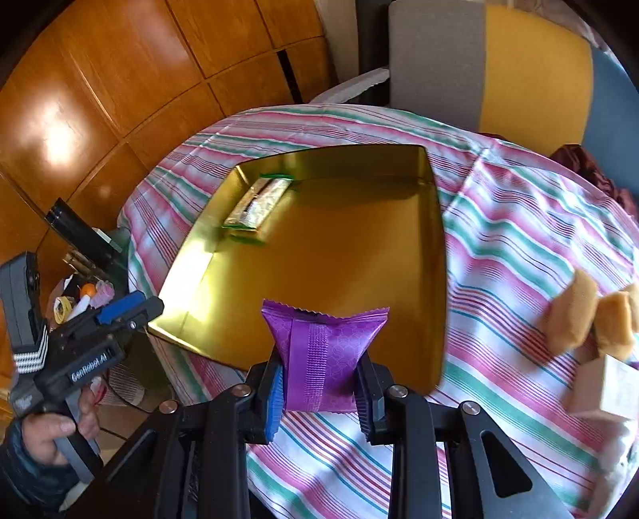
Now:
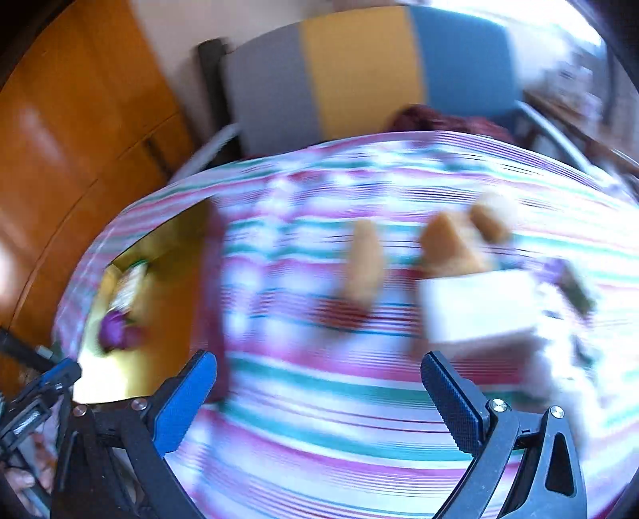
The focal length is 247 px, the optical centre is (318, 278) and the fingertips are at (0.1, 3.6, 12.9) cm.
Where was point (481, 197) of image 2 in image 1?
[631, 288]
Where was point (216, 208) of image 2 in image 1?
[428, 163]
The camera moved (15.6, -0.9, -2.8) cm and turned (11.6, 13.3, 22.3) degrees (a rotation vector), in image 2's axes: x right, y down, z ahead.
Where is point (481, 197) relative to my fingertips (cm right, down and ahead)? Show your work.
In image 1: (631, 288)
Lens distortion: too large to triangulate
Depth ≈ 22.3 cm
Right of the camera ≈ 18.6 cm
Down from the camera ≈ -9.3 cm
Offset = (right, down, depth) − fingertips = (18.6, -9.3, 22.3) − (0.1, 3.6, 12.9) = (18.5, -12.9, 9.4) cm
Between the fingers? no
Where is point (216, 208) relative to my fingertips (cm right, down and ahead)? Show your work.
In image 1: (428, 163)
Lens distortion: too large to triangulate
Depth ≈ 30.5 cm
Right of the camera ≈ -13.8 cm
Down from the camera ≈ -9.6 cm
Offset = (right, down, depth) − fingertips = (-13.8, -9.6, 30.5) − (0.1, 3.6, 12.9) = (-13.9, -13.2, 17.6) cm
Between the fingers? no
